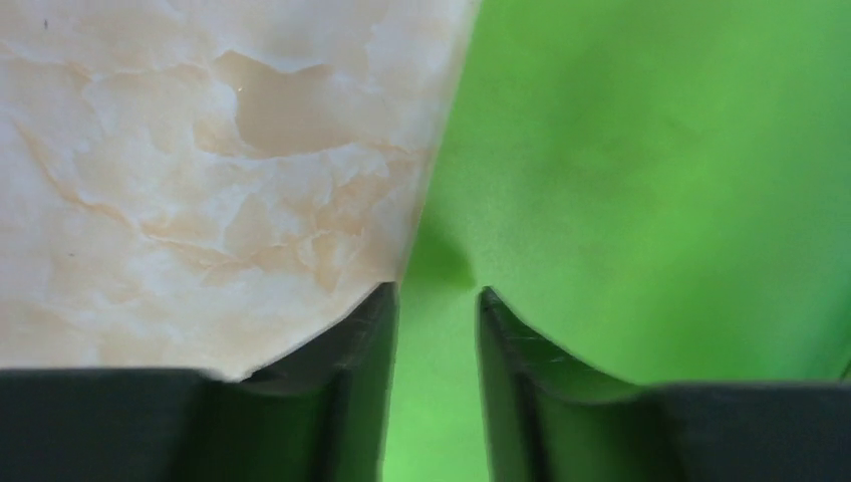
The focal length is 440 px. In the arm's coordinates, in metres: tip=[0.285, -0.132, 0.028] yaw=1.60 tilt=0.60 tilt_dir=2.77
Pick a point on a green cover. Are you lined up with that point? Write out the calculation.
Green cover: pixel (639, 190)
Where the gripper would land if lowered straight down: (424, 283)
Error right in the image ~ 0.086 m
Error up in the image ~ 0.031 m
Image right, in the arm's axes = (cos(yaw), sin(yaw)) = (cos(1.60), sin(1.60)) = (-0.029, 1.000)
Image up, in the arm's axes = (-sin(yaw), cos(yaw)) = (-1.000, -0.029)
Move = error right * image right + error up * image up = 0.086 * (-0.029, 1.000) + 0.031 * (-1.000, -0.029) = (-0.033, 0.085) m
Goal = tip + move = (0.285, -0.132) + (-0.033, 0.085) = (0.252, -0.047) m
Length of the move = sqrt((-0.033)**2 + 0.085**2) = 0.091 m
Lined up (within 0.02 m)? 0.091 >= 0.02, so no
